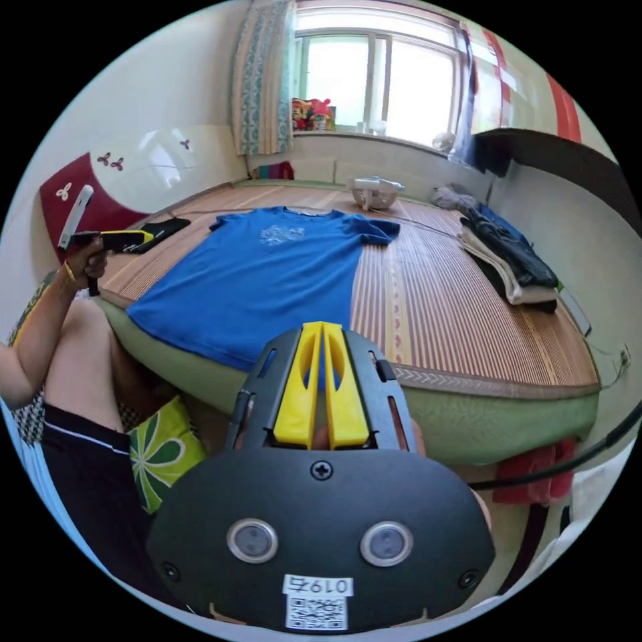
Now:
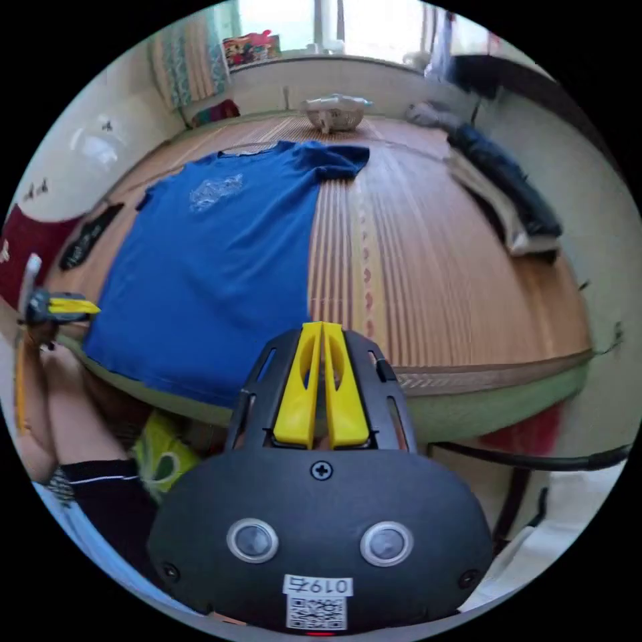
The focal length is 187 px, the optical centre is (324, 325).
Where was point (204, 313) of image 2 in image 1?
[269, 312]
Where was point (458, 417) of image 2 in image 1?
[467, 421]
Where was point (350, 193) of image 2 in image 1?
[384, 256]
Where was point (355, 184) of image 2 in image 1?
[388, 251]
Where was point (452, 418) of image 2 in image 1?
[462, 422]
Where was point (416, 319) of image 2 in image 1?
[430, 339]
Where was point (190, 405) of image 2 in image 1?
[233, 380]
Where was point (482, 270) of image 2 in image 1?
[482, 314]
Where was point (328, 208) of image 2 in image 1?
[368, 264]
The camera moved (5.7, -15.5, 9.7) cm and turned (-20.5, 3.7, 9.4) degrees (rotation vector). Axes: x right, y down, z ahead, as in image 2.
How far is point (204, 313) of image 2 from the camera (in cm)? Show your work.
In image 1: (269, 312)
Lens distortion: too large to triangulate
Estimated depth ≈ 35.3 cm
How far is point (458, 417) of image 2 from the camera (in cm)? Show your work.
In image 1: (467, 421)
Lens distortion: too large to triangulate
Estimated depth ≈ 30.8 cm
